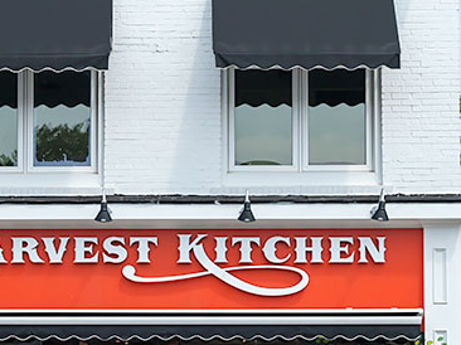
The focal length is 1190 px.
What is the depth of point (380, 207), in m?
13.789
